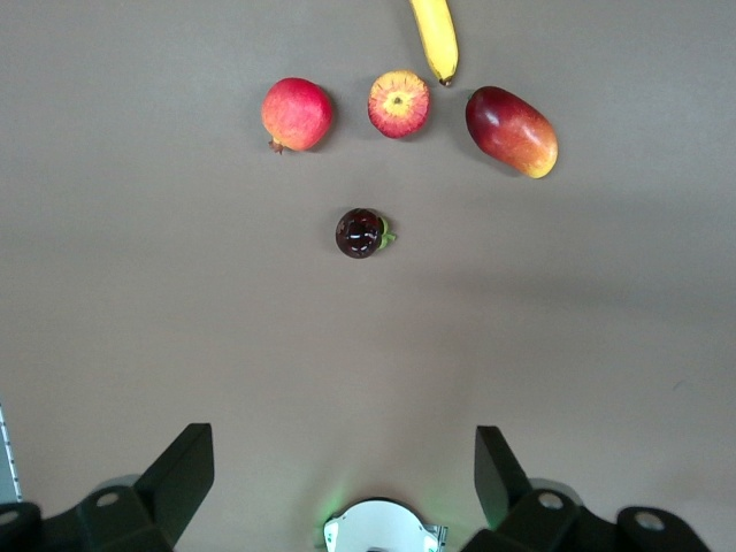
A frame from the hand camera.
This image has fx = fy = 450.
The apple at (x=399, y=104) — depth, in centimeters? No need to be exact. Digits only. 48
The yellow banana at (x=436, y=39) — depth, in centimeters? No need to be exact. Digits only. 48
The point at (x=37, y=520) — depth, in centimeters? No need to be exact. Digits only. 10
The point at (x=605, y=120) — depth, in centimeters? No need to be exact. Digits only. 52
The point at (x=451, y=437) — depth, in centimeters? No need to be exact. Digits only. 68
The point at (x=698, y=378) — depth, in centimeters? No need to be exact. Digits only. 61
